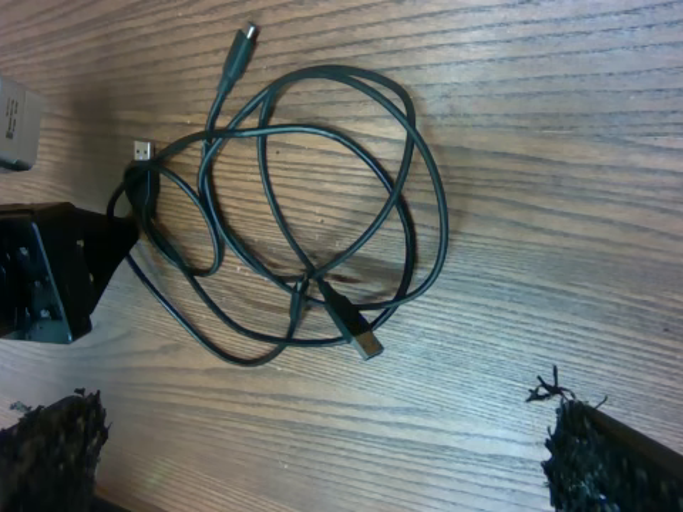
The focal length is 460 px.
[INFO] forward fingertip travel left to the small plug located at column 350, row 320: 13 cm
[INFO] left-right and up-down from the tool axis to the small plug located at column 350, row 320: right by 1 cm / down by 6 cm
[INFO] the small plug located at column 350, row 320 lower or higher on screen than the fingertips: higher
